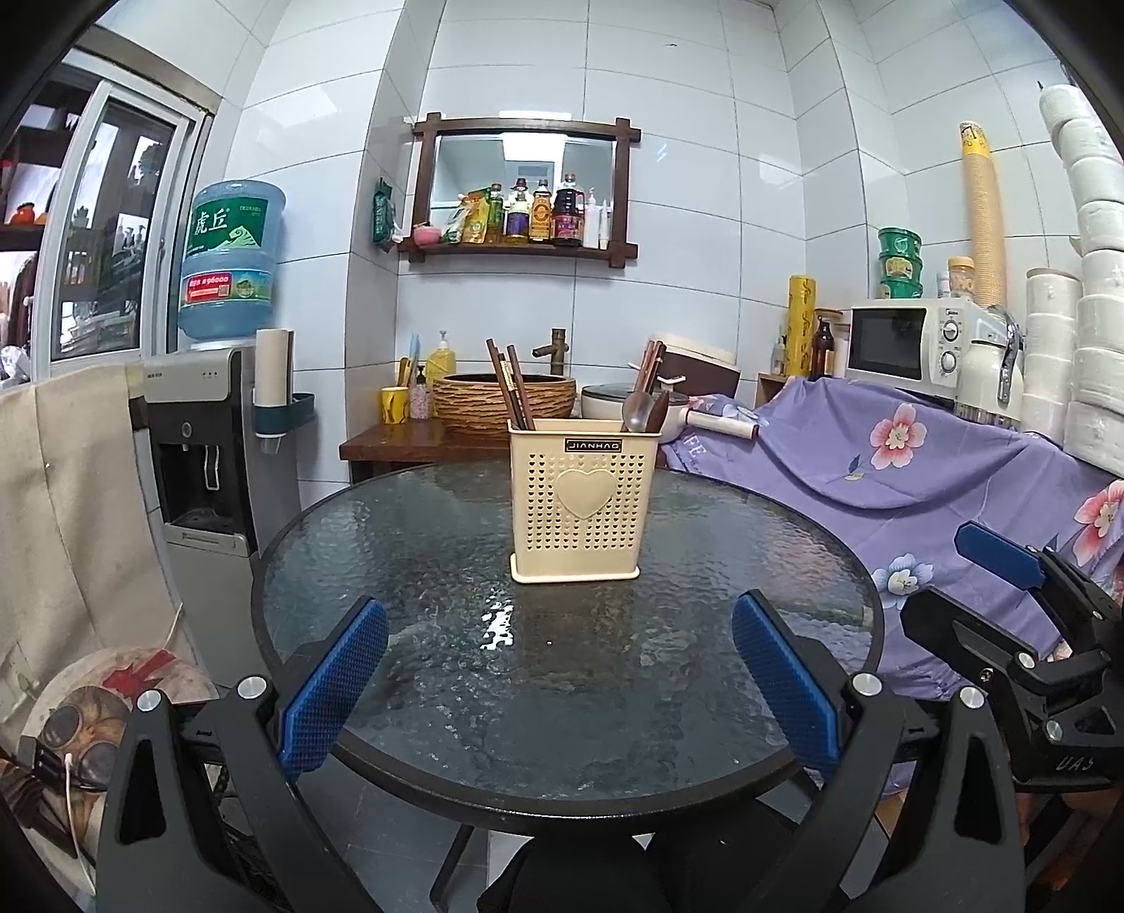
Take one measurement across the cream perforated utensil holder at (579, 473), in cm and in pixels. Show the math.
Real span: about 13.3 cm
Edges: (512, 501), (648, 499)
Span in pixels = sqrt((648 - 512)^2 + (501 - 499)^2) = 136 px
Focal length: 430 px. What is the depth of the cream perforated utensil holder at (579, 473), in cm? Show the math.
Depth = focal length * real span / span in pixels = 430 * 13.3 / 136 = 42.1 cm
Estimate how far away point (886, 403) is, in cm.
81.9
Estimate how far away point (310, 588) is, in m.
0.377
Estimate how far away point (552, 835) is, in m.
0.178
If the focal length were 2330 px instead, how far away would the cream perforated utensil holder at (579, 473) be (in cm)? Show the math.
Depth = focal length * real span / span in pixels = 2330 * 13.3 / 136 = 227.9 cm
